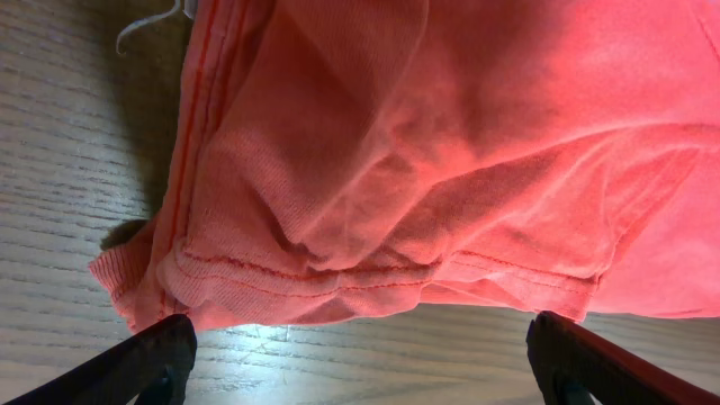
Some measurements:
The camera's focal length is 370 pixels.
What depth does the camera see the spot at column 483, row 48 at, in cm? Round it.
11 centimetres

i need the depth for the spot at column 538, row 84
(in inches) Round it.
5 inches

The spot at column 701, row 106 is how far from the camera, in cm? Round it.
15 centimetres

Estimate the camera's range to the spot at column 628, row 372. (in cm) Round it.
6 centimetres

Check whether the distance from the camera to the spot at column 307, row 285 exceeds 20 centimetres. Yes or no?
no

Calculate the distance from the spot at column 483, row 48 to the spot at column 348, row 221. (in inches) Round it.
3 inches

